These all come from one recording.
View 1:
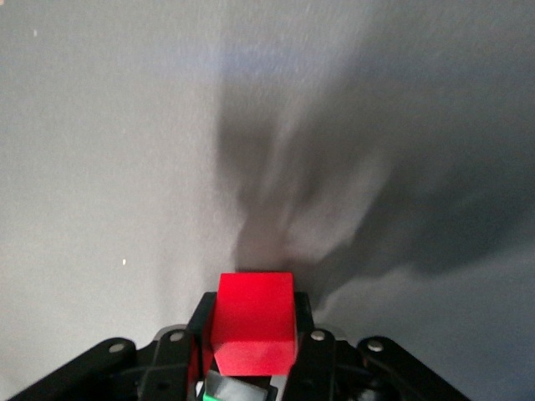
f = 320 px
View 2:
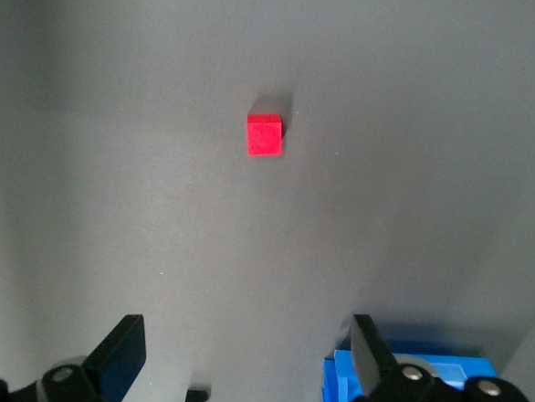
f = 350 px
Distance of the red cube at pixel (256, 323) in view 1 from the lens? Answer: 13.4 centimetres.
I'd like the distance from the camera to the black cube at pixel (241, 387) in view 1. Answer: It's 15.1 centimetres away.
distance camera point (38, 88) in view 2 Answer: Somewhere near 37.2 centimetres.
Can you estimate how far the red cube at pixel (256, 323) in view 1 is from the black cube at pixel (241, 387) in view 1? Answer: About 4.2 centimetres, straight-line.
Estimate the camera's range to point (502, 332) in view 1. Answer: About 14.3 centimetres from the camera.
